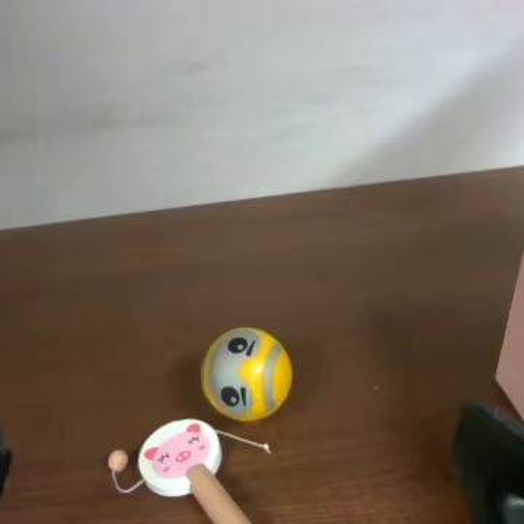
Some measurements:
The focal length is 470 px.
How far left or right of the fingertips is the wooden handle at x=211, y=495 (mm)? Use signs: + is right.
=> -12
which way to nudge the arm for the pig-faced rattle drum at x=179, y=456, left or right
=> left
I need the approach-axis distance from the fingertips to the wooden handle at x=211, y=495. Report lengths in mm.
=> 103
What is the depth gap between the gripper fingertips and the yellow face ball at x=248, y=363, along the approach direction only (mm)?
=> 156
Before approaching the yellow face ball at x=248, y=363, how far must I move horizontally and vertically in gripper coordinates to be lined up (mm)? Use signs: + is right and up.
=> 8, -105
